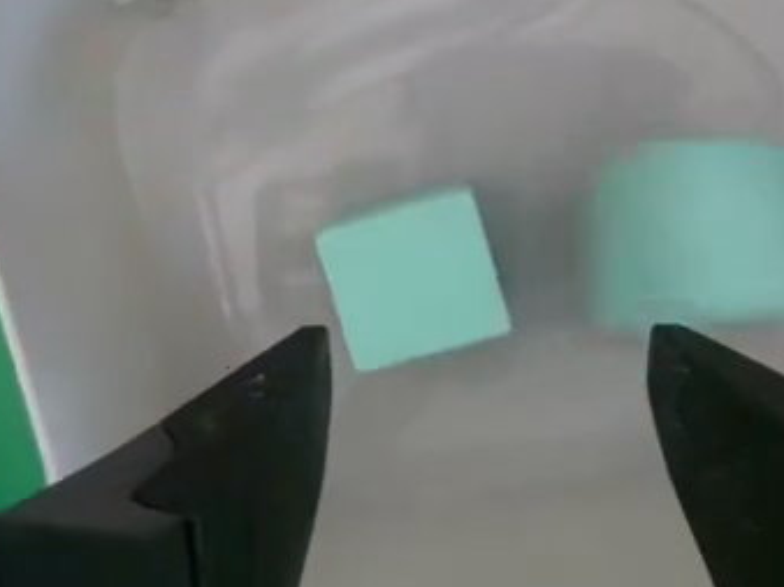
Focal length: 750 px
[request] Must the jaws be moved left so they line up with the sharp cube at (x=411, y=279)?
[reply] yep
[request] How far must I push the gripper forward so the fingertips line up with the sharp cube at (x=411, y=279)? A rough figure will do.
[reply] ~3 centimetres
